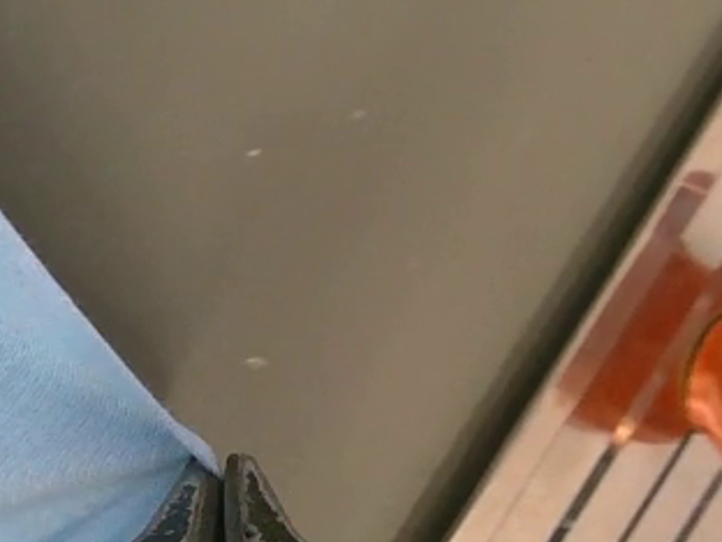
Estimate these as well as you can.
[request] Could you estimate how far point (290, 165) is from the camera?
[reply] Roughly 0.173 m.
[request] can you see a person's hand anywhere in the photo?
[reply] no, there's no hand in view.
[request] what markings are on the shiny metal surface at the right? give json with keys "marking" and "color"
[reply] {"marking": "parallel lines", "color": "dark"}
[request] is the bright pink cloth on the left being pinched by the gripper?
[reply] the cloth is light blue
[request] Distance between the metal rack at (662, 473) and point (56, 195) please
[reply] The distance is about 0.178 m.
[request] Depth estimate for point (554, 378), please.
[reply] That's 0.214 m.
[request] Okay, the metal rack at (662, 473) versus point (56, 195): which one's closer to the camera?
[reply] Point (56, 195) is nearer the lens.
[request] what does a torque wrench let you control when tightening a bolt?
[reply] it lets you control how much twisting force you put on the bolt.
